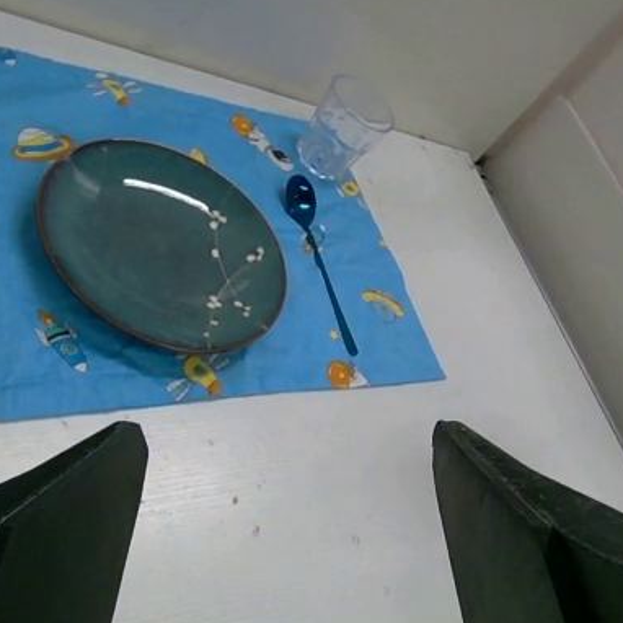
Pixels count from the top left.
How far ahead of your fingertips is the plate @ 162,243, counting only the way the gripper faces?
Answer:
33.8 centimetres
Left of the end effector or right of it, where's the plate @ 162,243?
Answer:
left
